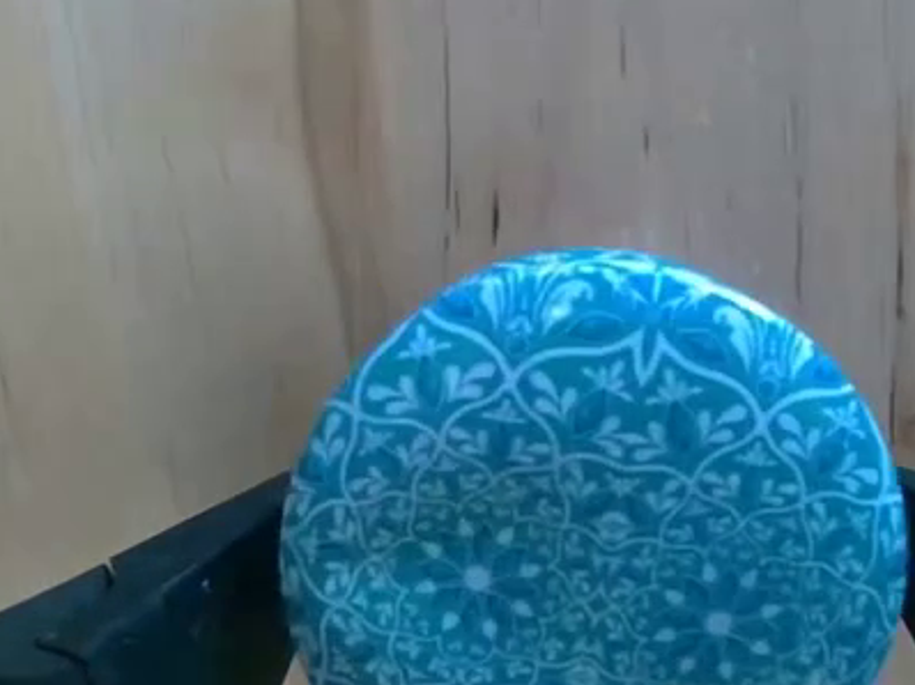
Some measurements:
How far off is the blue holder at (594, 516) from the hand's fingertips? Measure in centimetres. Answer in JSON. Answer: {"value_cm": 3.7}
